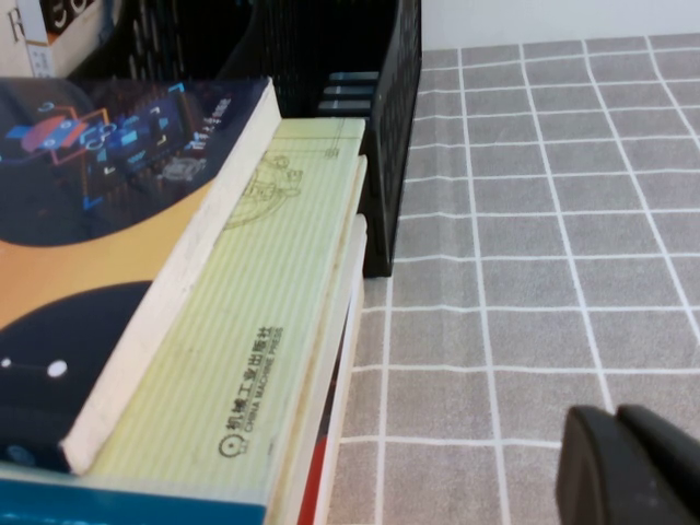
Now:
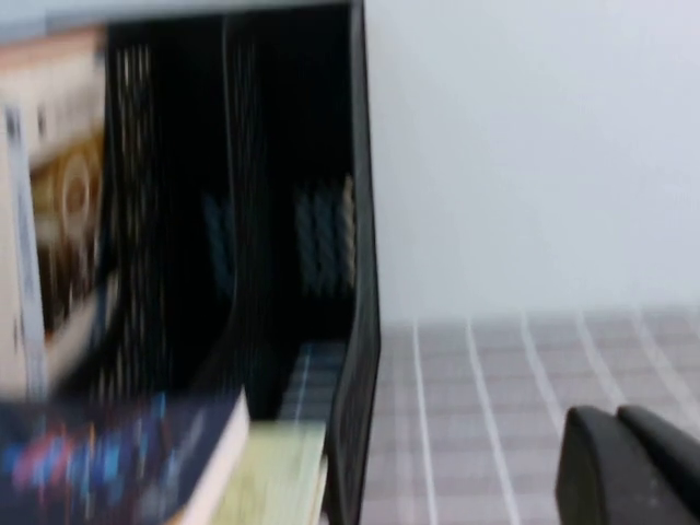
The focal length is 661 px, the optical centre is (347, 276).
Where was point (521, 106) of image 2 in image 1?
out of view
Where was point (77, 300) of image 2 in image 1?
[79, 3]
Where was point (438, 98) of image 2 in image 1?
out of view
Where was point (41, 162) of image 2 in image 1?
out of view
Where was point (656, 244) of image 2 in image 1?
out of view
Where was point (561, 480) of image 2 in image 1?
on the gripper
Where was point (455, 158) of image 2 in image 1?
out of view
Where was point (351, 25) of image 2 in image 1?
out of view
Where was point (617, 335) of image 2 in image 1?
[687, 62]
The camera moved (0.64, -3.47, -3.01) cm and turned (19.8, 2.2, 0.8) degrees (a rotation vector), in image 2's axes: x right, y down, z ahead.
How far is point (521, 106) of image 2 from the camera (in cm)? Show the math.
Match in image 1: out of view, so can't triangulate
Depth by eye ≈ 56.1 cm
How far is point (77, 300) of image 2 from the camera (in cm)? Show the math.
Match in image 1: (79, 3)
Lens distortion: small
Corrected for the turn = (79, 3) rotated by (-19.8, -2.2, -0.8) degrees = (68, 247)
Disparity in y = 247 - 300 = -53 px
Pixels from centre = 247 - 276 = -29 px
Depth = (focal length * move down - pixels from centre * move ahead) / disparity = (661 * (-3.47) - (-29) * (-3.01)) / (-53) = (-2293.67 - 87.29) / (-53) = -2380.96 / (-53) = 44.9 cm
